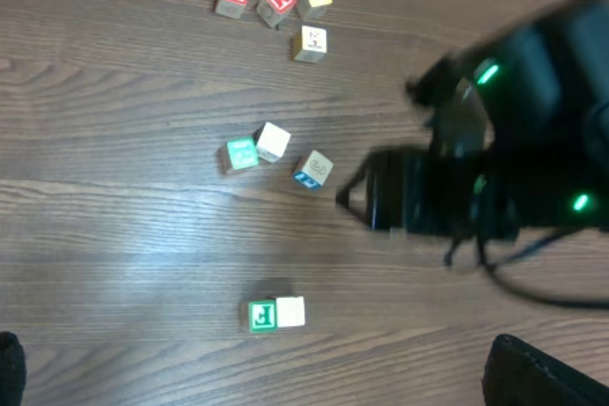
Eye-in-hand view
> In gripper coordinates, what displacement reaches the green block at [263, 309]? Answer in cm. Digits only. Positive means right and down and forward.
[1.5, 22.1, 28.2]
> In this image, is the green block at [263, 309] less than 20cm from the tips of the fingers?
no
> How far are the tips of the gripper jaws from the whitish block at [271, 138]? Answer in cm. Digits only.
39.4
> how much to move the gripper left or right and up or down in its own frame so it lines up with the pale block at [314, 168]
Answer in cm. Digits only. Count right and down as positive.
[7.3, 10.8]
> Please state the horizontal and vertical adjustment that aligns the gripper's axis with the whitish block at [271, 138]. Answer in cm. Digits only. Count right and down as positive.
[2.5, 7.5]
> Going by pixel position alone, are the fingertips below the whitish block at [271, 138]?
yes
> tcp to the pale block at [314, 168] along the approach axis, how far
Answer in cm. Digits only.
38.2
